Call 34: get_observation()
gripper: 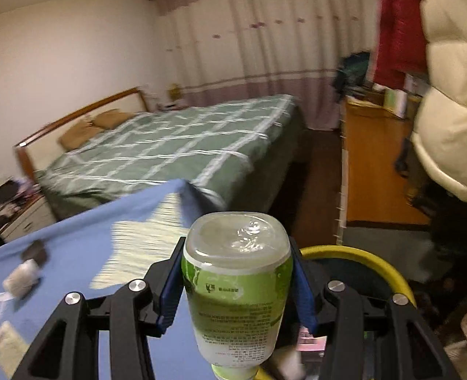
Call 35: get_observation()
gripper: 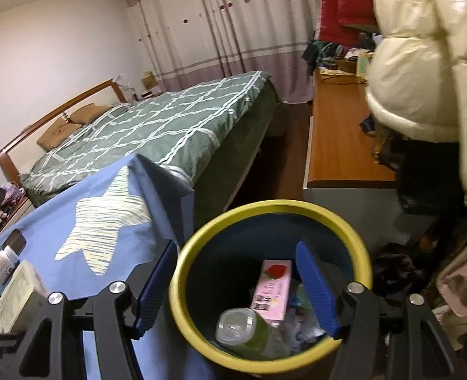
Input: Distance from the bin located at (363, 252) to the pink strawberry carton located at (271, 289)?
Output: about 157 mm
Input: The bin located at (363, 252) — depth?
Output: about 214 mm
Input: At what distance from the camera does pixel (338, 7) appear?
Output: about 319 mm
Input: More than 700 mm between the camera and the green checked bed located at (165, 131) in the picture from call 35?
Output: yes
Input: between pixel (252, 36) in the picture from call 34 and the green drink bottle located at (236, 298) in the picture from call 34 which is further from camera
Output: pixel (252, 36) in the picture from call 34
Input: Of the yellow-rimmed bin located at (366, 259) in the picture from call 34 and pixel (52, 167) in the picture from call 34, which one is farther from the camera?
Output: pixel (52, 167) in the picture from call 34
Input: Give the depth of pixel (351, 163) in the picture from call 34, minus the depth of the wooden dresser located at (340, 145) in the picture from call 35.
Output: 133 mm
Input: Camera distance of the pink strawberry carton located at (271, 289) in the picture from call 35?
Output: about 318 mm
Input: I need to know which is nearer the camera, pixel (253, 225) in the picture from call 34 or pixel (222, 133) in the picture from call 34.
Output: pixel (253, 225) in the picture from call 34
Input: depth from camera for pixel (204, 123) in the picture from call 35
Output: about 1016 mm
